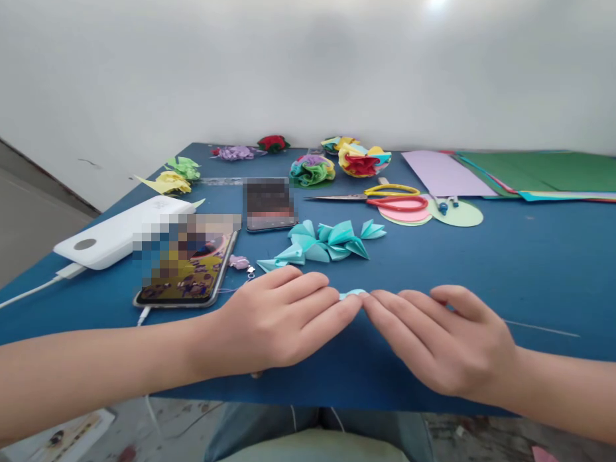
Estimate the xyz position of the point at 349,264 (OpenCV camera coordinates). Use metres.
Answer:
(0.051, 0.055, 0.260)

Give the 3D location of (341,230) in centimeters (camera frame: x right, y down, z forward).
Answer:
(4.2, -0.1, 26.6)

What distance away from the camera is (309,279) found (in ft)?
0.483

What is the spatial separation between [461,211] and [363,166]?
0.191 metres

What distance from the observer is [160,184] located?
337 mm

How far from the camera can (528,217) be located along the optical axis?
341mm

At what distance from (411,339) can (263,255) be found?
18.8 cm

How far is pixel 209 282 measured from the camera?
0.746ft

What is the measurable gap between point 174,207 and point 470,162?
0.604m

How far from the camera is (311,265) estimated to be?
258 millimetres

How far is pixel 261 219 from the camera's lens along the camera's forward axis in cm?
30.7

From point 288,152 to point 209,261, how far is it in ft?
1.407

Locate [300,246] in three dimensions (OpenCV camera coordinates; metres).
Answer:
(-0.010, 0.025, 0.258)

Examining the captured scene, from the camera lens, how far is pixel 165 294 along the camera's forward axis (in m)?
0.217

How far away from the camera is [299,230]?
27.9 cm

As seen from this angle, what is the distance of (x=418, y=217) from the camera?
0.328 meters

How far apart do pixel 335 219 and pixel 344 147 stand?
202mm
